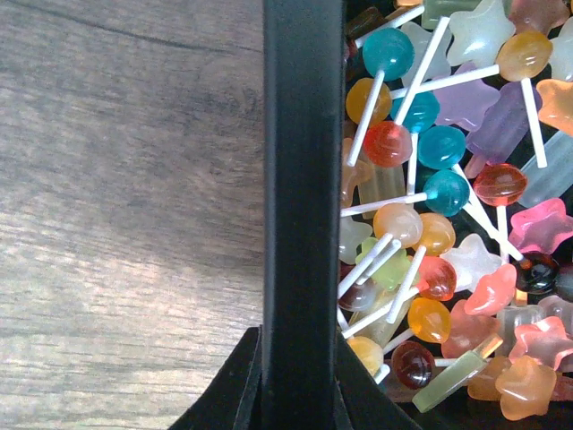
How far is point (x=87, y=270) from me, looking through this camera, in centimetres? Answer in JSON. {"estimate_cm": 12.4}
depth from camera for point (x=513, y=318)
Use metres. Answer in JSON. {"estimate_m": 0.116}
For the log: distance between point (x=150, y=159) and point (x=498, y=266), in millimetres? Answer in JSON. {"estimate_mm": 122}
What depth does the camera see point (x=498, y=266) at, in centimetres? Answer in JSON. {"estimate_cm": 11.6}
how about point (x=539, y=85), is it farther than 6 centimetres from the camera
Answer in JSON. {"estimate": true}
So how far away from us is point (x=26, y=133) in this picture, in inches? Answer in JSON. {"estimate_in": 4.6}
